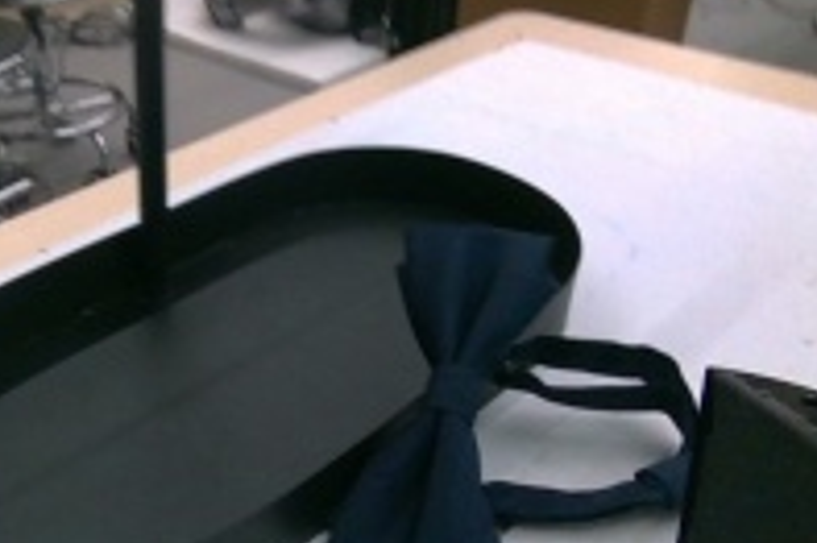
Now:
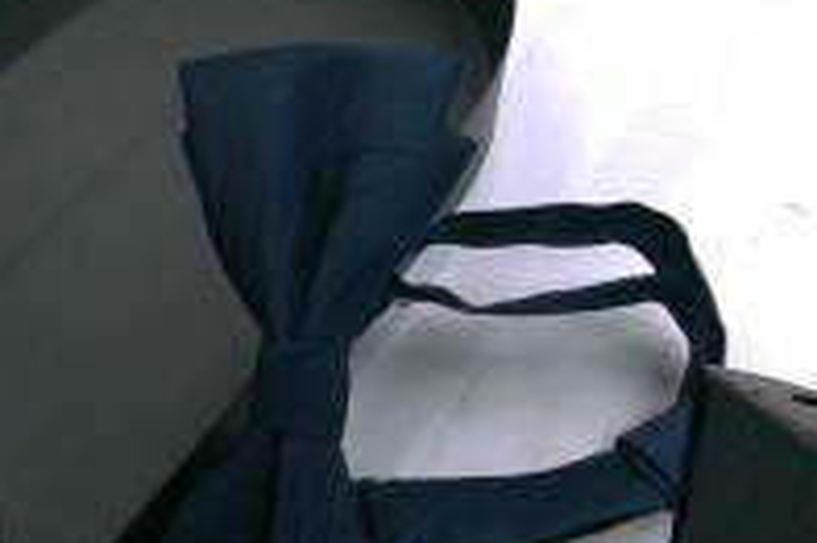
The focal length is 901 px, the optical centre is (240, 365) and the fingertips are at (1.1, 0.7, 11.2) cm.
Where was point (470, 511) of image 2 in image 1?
[543, 500]
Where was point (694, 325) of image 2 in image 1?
[685, 420]
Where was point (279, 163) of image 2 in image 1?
[455, 275]
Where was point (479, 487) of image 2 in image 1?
[549, 492]
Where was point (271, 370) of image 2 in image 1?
[439, 380]
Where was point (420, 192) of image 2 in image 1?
[530, 301]
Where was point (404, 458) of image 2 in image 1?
[503, 475]
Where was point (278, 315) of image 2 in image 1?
[446, 348]
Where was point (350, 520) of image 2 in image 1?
[477, 470]
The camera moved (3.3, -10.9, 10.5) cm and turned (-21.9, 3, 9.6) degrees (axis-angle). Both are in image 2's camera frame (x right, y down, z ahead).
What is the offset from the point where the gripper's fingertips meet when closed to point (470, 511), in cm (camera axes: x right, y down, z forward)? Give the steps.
Same point in image 1: (543, 500)
Lens distortion: small
Without the rotation = (543, 500) rotated by (21.9, -3, -9.6) degrees = (487, 103)
Shift in y = 103 − 511 = -408 px
Pixels from centre = 103 − 365 = -262 px
Depth = (focal length × move down − pixels from centre × move ahead) / shift = (901 × (-10.9) − (-262) × 10.5) / (-408) = (-9820.9 − (-2751)) / (-408) = -7069.9 / (-408) = 17.3 cm
Right of the camera = (x − centre x) × depth / focal length = (470 − 240) × 17.3 / 901 = 4.4 cm
Down from the camera = (y − centre y) × depth / focal length = (511 − 365) × 17.3 / 901 = 2.8 cm
Offset = (right, down, depth) − fingertips = (4.4, 2.8, 17.3) − (1.1, 0.7, 11.2) = (3.3, 2.1, 6.1) cm
Would closing now pinch that exact spot? no
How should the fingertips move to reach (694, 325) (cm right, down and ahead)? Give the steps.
Same point in image 1: (685, 420)
Lens distortion: small
Without the rotation = (685, 420) rotated by (21.9, -3, -9.6) degrees = (628, -7)
Shift in y = -7 − 325 = -332 px
Pixels from centre = -7 − 365 = -372 px
Depth = (focal length × move down − pixels from centre × move ahead) / shift = (901 × (-10.9) − (-372) × 10.5) / (-332) = (-9820.9 − (-3906)) / (-332) = -5914.9 / (-332) = 17.8 cm
Right of the camera = (x − centre x) × depth / focal length = (694 − 240) × 17.8 / 901 = 9.0 cm
Down from the camera = (y − centre y) × depth / focal length = (325 − 365) × 17.8 / 901 = -0.8 cm
Offset = (right, down, depth) − fingertips = (9.0, -0.8, 17.8) − (1.1, 0.7, 11.2) = (7.9, -1.5, 6.6) cm
Would closing now pinch that exact spot? no
